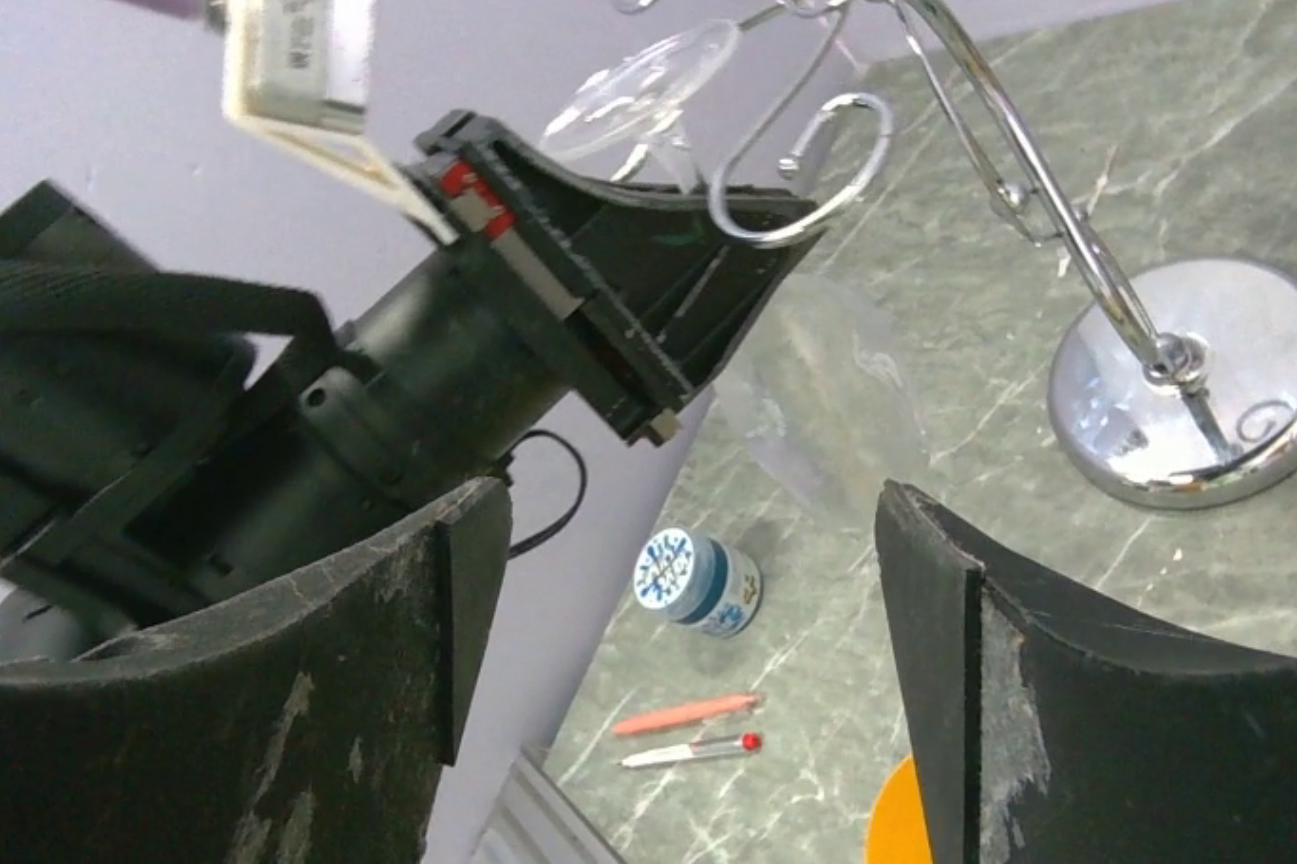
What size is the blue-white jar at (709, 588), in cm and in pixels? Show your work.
Physical span ≈ 9.2 cm
Endpoints: (641, 554), (756, 612)
Span in pixels = √((756 - 641)² + (612 - 554)²) = 129 px
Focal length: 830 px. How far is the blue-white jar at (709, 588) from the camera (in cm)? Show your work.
Distance from the camera = focal length × physical span / span in pixels = 830 × 9.2 / 129 = 59.2 cm
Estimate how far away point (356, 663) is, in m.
0.088
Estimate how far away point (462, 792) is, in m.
0.676
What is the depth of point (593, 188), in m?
0.223
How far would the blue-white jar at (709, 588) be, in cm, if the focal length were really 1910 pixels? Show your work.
Distance from the camera = focal length × physical span / span in pixels = 1910 × 9.2 / 129 = 136.2 cm
